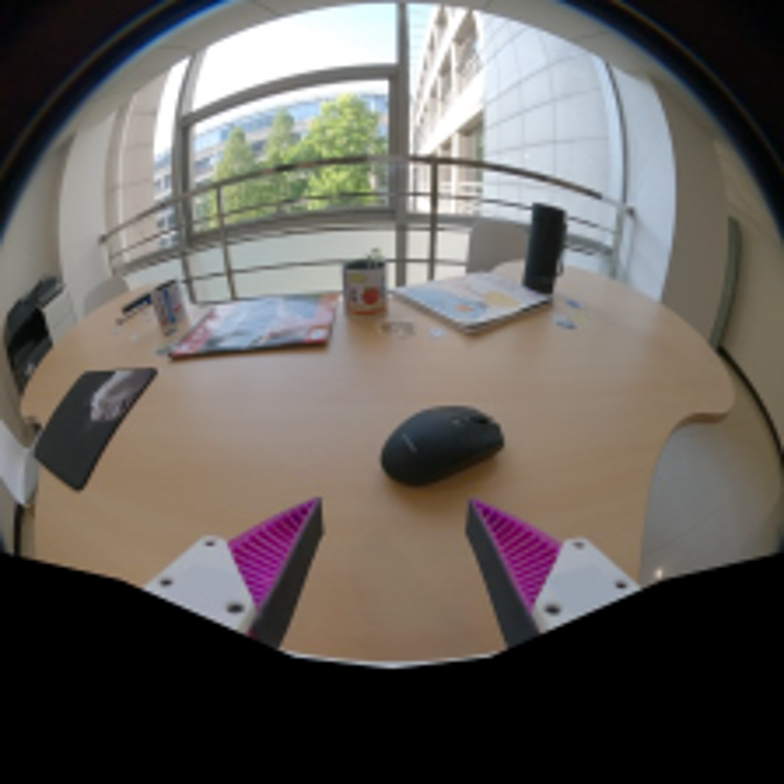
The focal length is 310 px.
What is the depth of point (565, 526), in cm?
20.2
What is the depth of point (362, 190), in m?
1.499
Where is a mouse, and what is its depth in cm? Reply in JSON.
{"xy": [432, 446], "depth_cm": 23.2}
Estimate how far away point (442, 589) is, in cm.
17.2
